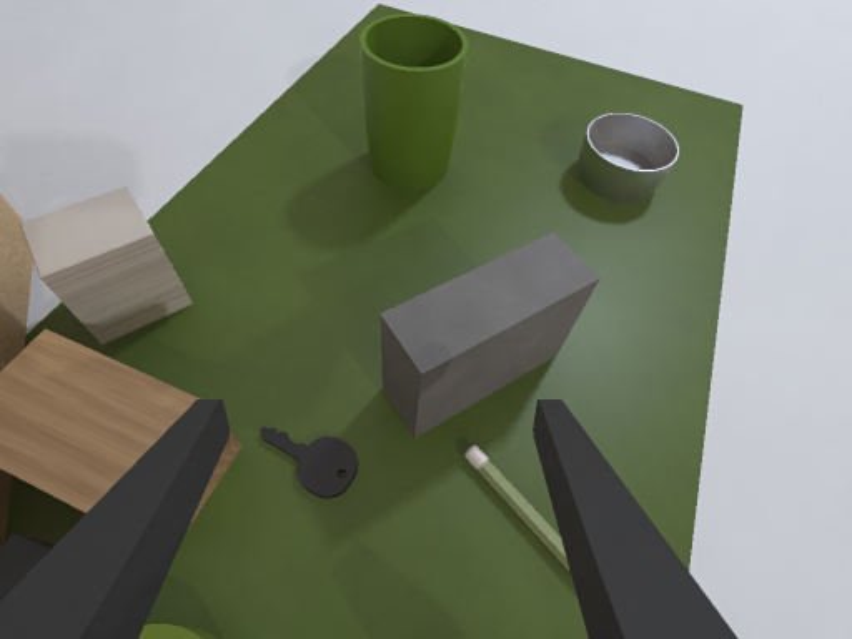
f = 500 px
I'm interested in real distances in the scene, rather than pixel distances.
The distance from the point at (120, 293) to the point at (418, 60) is 0.212 m.
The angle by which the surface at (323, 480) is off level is 0°.
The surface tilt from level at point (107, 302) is 90°.
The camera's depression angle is 56°.
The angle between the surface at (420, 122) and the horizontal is 88°.
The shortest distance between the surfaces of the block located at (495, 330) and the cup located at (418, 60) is 0.106 m.
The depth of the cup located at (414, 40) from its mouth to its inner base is 0.078 m.
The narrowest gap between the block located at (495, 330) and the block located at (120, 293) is 0.111 m.
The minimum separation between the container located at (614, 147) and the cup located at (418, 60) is 0.084 m.
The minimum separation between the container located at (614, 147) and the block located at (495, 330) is 0.111 m.
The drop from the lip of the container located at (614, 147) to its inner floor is 0.023 m.
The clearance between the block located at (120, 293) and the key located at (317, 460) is 0.083 m.
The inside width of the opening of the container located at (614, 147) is 0.056 m.
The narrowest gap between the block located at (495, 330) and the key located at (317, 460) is 0.026 m.
